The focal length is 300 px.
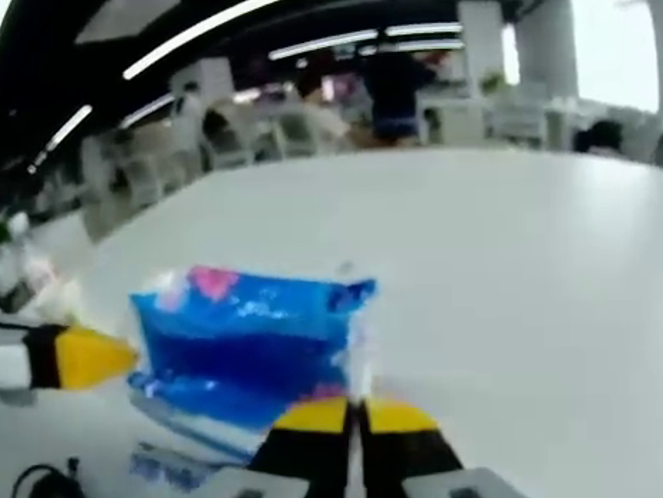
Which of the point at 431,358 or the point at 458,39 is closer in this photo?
the point at 431,358

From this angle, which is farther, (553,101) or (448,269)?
(553,101)

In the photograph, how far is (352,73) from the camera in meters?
2.747

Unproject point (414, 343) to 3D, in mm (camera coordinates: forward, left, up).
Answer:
(206, -59, -68)

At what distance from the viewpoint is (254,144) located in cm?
286.9

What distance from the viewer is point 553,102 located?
2.100 m

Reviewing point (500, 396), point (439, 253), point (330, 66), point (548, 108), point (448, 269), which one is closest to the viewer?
point (500, 396)

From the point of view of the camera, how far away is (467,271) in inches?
10.50

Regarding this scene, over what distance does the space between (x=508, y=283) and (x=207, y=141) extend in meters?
3.018

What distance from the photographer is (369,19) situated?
4.177 meters

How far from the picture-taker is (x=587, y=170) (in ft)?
1.568

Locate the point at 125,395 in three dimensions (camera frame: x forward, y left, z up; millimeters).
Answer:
(197, 181, -123)

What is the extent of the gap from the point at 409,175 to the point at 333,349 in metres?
0.492

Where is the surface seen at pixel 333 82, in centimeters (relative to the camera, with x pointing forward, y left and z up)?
(278.1, -0.1, 169.7)

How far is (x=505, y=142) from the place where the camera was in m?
2.380

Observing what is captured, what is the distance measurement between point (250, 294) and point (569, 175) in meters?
0.617

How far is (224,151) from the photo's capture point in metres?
2.743

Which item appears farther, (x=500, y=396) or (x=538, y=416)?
(x=500, y=396)

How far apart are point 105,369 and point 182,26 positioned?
460.4 cm

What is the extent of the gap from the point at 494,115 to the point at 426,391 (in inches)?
113.29

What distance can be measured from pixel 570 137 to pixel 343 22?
4194 mm

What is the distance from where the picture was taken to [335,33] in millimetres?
4289

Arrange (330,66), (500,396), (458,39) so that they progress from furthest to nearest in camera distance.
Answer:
(458,39), (330,66), (500,396)
